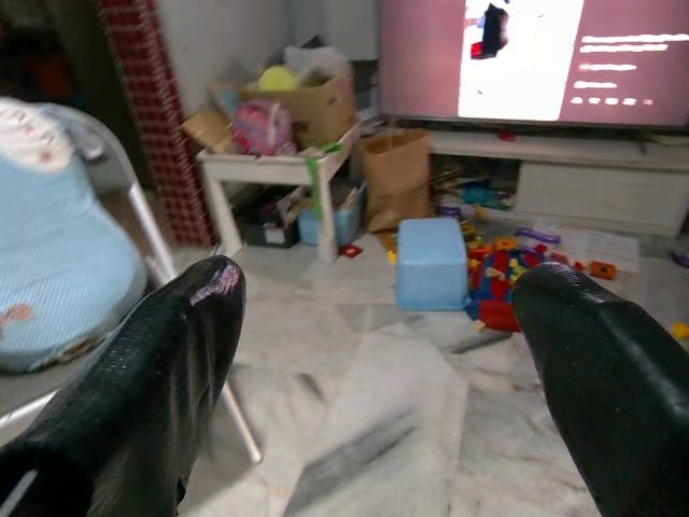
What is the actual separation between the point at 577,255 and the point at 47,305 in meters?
1.553

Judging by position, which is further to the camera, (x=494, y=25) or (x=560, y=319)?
(x=494, y=25)

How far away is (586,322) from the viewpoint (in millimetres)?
74

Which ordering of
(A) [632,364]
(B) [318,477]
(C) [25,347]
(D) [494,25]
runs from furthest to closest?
(D) [494,25] → (B) [318,477] → (C) [25,347] → (A) [632,364]

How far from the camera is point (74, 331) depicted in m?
0.717

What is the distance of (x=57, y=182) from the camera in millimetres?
778

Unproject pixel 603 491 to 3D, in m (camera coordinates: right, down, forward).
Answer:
(0.043, 0.039, 0.072)

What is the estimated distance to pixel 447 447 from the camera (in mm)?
980

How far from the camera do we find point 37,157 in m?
0.768

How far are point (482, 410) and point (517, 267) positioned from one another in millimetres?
576

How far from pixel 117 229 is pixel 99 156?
0.167 metres

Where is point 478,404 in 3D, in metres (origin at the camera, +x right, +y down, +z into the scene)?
(0.333, 0.363, 1.067)

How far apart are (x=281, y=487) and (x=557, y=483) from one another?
1.898 feet

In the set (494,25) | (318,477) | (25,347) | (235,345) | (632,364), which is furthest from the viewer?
(494,25)

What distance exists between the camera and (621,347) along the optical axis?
0.216 feet

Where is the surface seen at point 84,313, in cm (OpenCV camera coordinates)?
(-43.8, 9.6, 73.1)

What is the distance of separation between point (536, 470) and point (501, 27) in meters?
1.466

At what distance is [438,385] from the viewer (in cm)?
112.4

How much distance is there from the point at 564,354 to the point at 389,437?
1014 mm

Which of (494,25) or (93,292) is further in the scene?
(494,25)

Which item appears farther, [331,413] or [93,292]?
[331,413]

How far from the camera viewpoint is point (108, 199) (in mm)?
891

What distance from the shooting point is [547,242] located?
5.296 feet
